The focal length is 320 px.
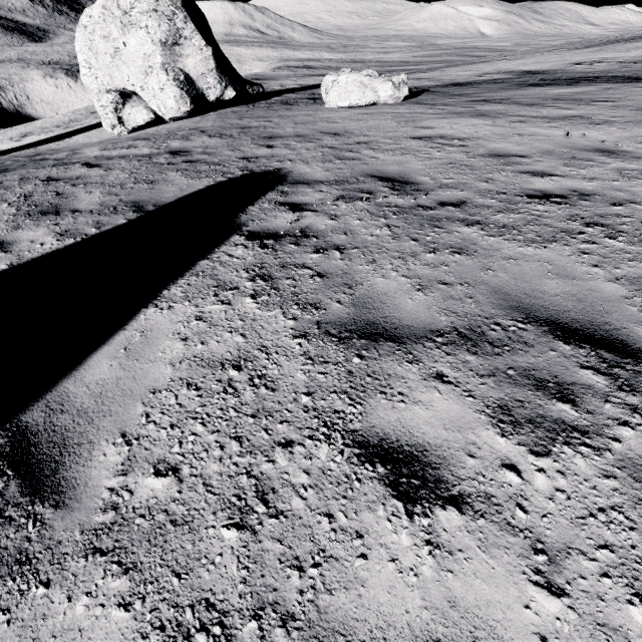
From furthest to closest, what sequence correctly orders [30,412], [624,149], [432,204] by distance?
1. [624,149]
2. [432,204]
3. [30,412]

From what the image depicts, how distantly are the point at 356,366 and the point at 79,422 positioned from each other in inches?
79.0

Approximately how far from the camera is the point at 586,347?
8.19ft

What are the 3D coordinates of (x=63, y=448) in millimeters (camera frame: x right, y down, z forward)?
(-1694, 842, 2113)

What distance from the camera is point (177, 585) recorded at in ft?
5.10

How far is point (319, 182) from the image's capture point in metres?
5.77

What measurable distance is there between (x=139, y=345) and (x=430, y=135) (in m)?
8.13

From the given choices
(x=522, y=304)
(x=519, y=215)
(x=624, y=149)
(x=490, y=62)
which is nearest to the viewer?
(x=522, y=304)

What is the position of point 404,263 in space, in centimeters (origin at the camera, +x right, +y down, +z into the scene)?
(92, -64, 354)

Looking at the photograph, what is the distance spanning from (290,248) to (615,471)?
3408 millimetres

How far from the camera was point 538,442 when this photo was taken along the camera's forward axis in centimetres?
194

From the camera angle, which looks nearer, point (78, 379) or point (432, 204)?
point (78, 379)

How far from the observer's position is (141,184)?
6.19 metres

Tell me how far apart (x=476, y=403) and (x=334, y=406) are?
0.96 meters

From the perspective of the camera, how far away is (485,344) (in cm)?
257

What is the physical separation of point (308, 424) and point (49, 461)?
1.67 meters

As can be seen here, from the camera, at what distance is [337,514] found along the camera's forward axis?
1731 millimetres

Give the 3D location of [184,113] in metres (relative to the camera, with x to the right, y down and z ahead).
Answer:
(-6.32, -9.56, 14.82)

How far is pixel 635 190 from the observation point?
466cm

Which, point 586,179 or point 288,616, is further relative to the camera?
point 586,179

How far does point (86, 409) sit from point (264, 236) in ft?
9.00

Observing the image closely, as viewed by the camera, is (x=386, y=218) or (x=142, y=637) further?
(x=386, y=218)

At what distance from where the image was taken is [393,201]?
16.1 feet
